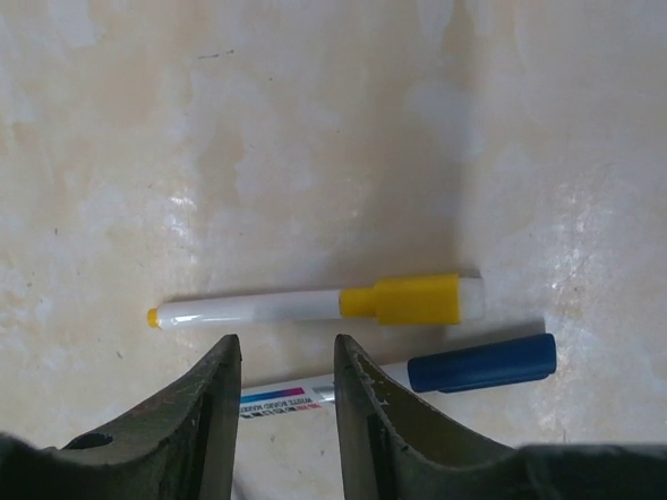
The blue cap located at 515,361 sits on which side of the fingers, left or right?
Hmm, right.

